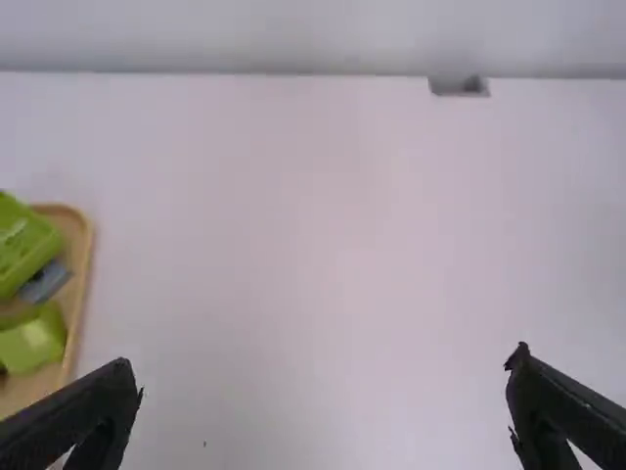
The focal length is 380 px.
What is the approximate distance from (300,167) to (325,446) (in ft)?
0.75

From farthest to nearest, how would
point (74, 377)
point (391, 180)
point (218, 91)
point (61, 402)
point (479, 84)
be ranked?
point (479, 84) > point (218, 91) > point (391, 180) > point (74, 377) > point (61, 402)

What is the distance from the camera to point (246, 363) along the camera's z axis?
0.27 m

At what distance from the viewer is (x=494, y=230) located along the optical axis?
34.2cm

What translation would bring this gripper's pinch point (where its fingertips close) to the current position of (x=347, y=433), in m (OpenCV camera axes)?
(0.017, 0.097, 0.162)

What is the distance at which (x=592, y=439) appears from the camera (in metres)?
0.07

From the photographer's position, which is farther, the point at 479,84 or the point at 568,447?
the point at 479,84

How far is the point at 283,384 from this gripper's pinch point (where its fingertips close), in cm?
18.7

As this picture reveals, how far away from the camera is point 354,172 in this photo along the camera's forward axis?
1.174 ft

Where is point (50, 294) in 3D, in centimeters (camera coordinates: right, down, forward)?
(-19.6, 4.0, 27.4)

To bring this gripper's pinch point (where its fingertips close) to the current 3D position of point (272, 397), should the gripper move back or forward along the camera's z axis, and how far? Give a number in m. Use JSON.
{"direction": "forward", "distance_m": 0.168}

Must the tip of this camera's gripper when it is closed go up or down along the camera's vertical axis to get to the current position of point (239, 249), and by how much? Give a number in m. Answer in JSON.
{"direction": "up", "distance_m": 0.026}

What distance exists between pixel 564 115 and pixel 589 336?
0.827ft

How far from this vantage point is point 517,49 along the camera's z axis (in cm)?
43.3

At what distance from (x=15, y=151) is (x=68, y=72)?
108mm

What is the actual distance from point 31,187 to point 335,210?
0.26 m

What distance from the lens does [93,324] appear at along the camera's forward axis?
27.4 centimetres

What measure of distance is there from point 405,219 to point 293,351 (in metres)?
0.15

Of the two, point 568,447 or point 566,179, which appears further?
point 566,179

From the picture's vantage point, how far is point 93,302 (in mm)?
282

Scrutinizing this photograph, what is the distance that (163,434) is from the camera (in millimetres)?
247

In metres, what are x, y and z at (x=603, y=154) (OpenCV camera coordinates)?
(0.297, -0.089, 0.397)

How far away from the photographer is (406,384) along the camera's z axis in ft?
0.90

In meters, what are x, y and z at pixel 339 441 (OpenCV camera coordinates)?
(0.012, 0.135, 0.254)

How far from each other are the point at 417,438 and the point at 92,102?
412mm

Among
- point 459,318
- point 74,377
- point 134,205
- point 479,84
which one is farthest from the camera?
point 479,84

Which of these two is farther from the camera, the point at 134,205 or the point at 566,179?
the point at 566,179
